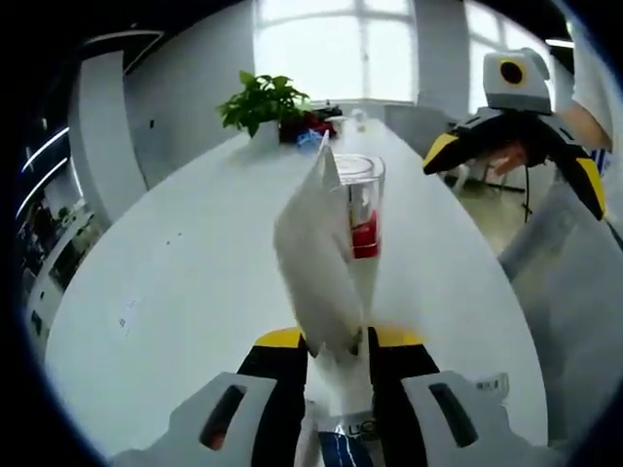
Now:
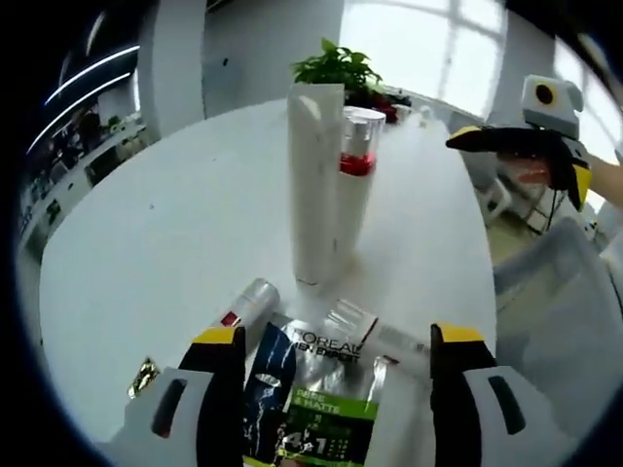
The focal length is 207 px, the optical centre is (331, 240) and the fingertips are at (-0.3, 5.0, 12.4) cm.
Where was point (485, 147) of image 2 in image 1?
[465, 154]
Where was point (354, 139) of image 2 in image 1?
[353, 207]
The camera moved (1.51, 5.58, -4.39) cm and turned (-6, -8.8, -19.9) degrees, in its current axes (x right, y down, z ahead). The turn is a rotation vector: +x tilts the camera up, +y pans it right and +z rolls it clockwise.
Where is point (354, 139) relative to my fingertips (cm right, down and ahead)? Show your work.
Match in image 1: (353, 207)
Lens distortion: too large to triangulate
Depth ≈ 14.1 cm
Right of the camera ≈ 1.8 cm
Down from the camera ≈ -7.5 cm
From the fingertips = (right, down, depth) − fingertips = (1.8, -7.5, 14.1) − (-0.3, 5.0, 12.4) = (2.1, -12.5, 1.7) cm
If I closed now, would that point be between the fingertips? no
